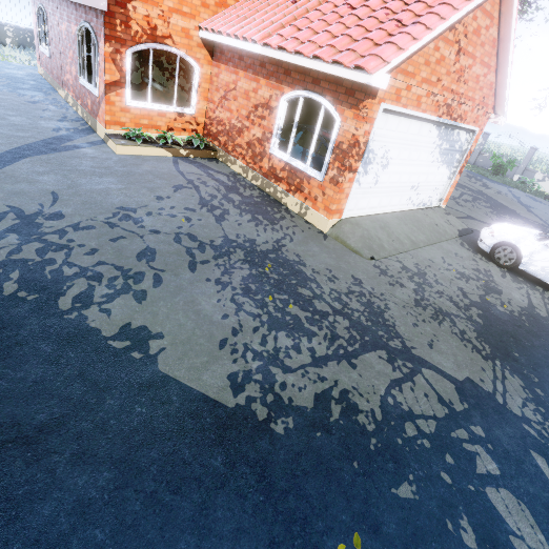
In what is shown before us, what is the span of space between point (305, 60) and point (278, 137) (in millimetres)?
2065

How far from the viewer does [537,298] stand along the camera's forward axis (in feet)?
23.9

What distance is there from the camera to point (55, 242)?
203 inches

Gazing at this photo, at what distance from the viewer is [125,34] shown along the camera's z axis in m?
8.28

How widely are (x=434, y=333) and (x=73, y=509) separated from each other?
4.88 meters

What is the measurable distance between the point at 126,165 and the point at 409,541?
28.6 feet

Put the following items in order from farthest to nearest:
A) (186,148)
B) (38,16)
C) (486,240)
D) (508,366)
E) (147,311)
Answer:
(38,16) → (186,148) → (486,240) → (508,366) → (147,311)

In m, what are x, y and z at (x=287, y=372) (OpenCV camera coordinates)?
(0.17, 1.15, 4.03)

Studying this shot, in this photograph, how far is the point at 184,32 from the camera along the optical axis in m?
8.96

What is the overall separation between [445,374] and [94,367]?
4.29 metres

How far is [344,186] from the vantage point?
711 centimetres

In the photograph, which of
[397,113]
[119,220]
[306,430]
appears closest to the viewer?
[306,430]

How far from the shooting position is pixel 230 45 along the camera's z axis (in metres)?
8.99

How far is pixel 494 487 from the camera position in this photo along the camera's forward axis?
11.0 feet

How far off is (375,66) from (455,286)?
15.0ft

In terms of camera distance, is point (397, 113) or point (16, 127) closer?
point (397, 113)

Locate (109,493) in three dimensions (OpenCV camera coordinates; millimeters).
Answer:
(-1223, 1638, 2724)

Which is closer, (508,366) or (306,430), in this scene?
(306,430)

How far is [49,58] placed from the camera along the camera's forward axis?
13016 millimetres

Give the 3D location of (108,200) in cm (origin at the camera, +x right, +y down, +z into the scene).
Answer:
(-316, -144, 663)

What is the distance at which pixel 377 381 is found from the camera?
4.21 metres

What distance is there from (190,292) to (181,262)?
0.78 meters

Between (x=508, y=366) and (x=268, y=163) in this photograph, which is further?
(x=268, y=163)
